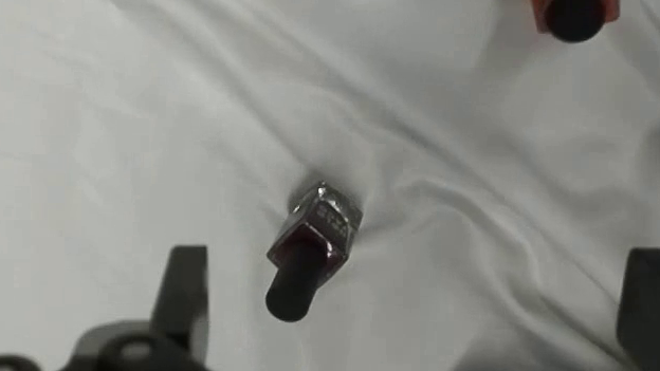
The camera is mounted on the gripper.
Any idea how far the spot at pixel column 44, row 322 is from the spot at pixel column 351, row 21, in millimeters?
242
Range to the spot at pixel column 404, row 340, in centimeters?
38.0
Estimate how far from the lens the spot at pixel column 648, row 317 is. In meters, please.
0.155
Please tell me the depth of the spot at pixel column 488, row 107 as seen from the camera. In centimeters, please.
33.1
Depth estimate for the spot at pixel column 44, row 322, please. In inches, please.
16.6
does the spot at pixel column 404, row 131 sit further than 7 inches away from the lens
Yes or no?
Yes
